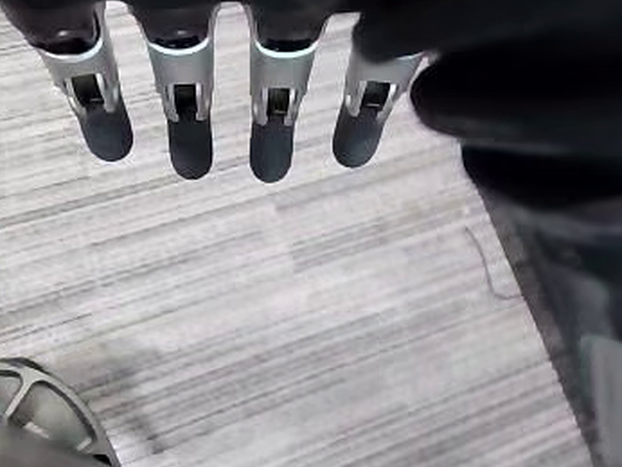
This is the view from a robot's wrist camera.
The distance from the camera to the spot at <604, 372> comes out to 9.4 cm.
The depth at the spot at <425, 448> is 59.9 cm.
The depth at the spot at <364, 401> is 59.8 cm.
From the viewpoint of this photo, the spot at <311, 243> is 63.9 cm away.
